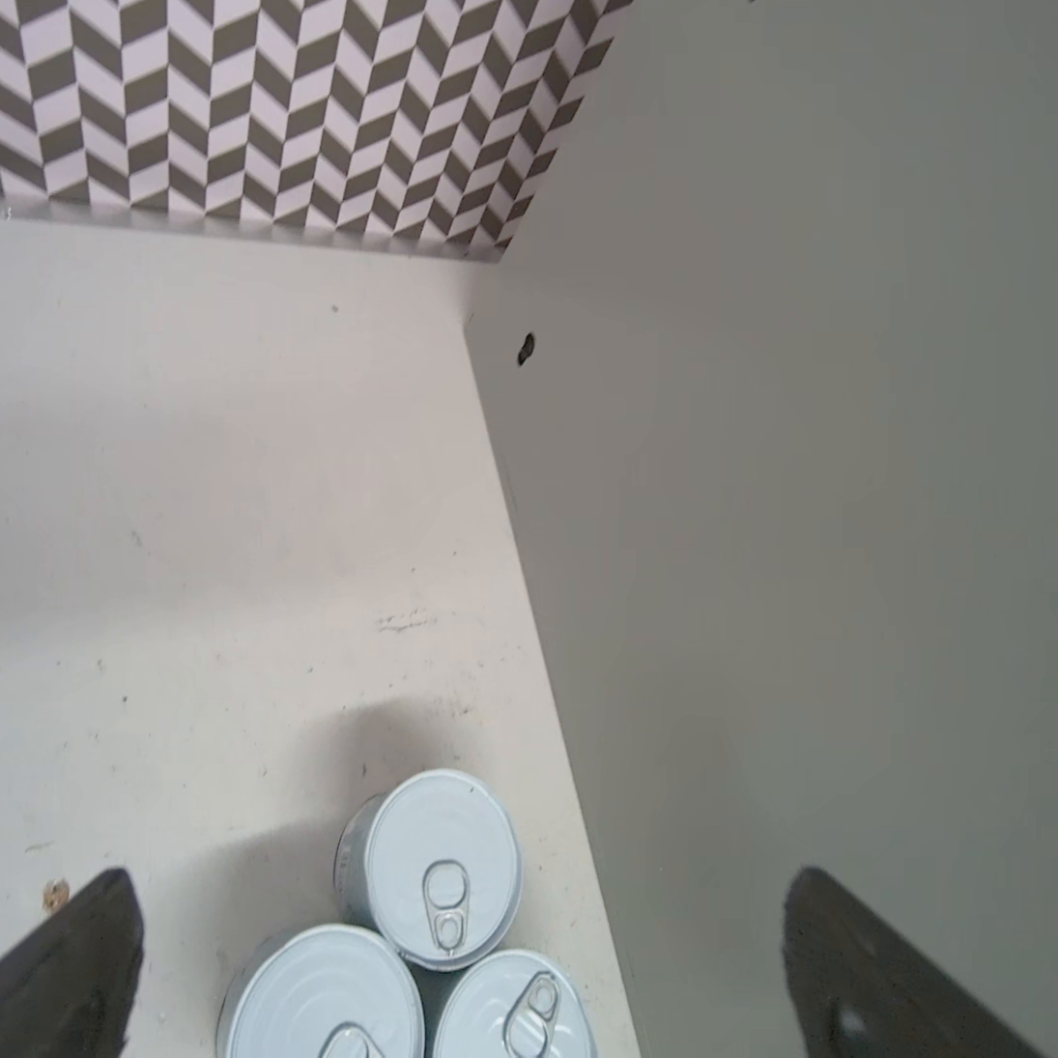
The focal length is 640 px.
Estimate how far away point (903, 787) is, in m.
0.21
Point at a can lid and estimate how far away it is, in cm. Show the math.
Position in the image: (510, 1012)
Opposite edges: (445, 1003), (582, 1003)
Size in pixels = 582 - 445 = 137 px
Actual size ≈ 6.1 cm
Distance from the camera = focal length · actual size / size in pixels = 640 · 6.1 / 137 = 28.5 cm
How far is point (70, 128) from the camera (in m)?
0.41
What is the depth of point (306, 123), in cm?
44.7
